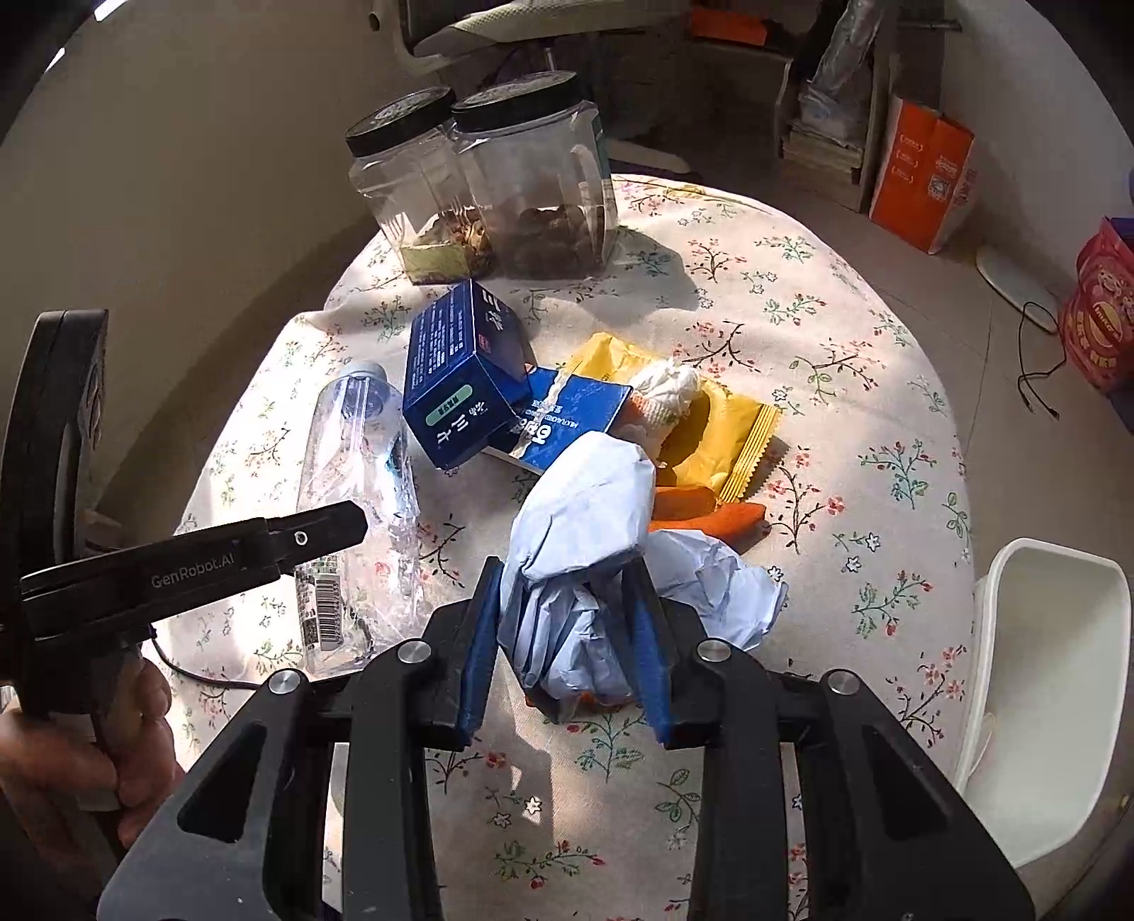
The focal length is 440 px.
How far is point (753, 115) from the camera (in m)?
0.960
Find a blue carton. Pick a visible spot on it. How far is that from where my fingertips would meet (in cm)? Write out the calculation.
Where the fingertips would meet: pixel (570, 583), depth ≈ 12.9 cm
Blue carton: pixel (588, 404), depth ≈ 21.3 cm
Forward = object depth - fingertip depth = 21.3 - 12.9 = 8.4 cm
Right of the fingertips ≈ 1.0 cm
Down from the fingertips ≈ -6.5 cm
Total distance = √(forward² + right² + down²) = √(8.4² + 1.0² + (-6.5)²) = 10.7 cm
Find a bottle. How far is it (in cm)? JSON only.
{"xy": [356, 596], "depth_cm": 16.1}
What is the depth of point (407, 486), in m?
0.201
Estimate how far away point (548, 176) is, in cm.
25.8
